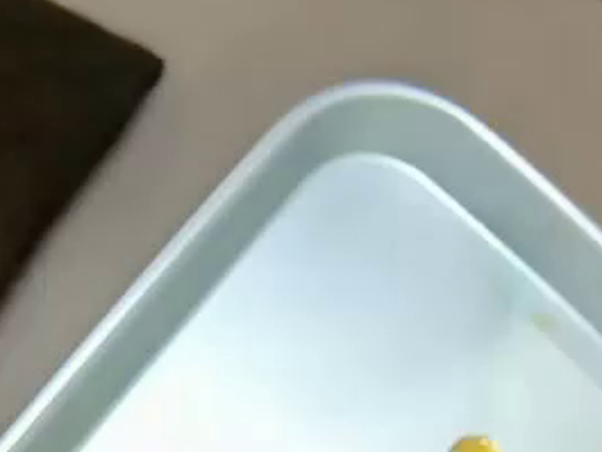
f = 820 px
- Compute the depth of pixel x=514, y=44 in camera coordinates. No need to be exact. Reply in plain English.
- Maybe 33 cm.
- Which is farther out, pixel x=496, y=114 or pixel x=357, y=448? Reply in plain English.
- It would be pixel x=496, y=114.
- How much distance separates the camera from pixel x=482, y=141? No need to be exact. Reply in plain English.
- Roughly 28 cm from the viewpoint.
- Estimate the distance between the camera and pixel x=244, y=280. No need to be exact. Reply in plain English.
- Approximately 26 cm.
- Camera-to-pixel x=69, y=335 range? No need to be exact. Reply in plain English.
- Depth: 24 cm.
- What distance is pixel x=219, y=139 from the camera at? No need to be exact. Reply in plain English.
- Depth: 28 cm.
